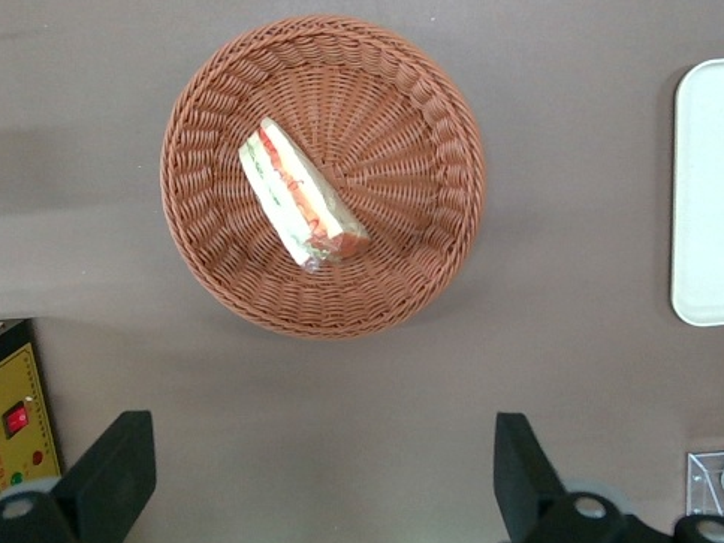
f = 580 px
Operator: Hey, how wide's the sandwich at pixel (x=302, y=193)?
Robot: 57 millimeters, roughly.
